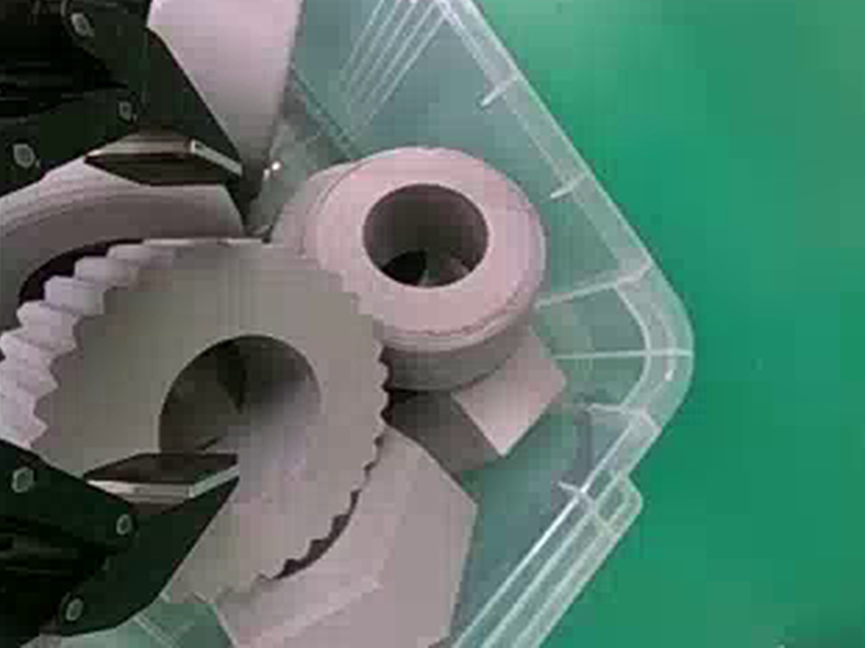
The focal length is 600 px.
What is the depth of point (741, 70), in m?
0.527
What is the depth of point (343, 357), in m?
0.201
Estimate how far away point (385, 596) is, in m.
0.193
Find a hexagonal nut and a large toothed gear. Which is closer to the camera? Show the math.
Hexagonal nut: pixel (371, 599), depth ≈ 19.0 cm
Large toothed gear: pixel (168, 298), depth ≈ 16.0 cm
Depths: 16.0 < 19.0
Closer: large toothed gear
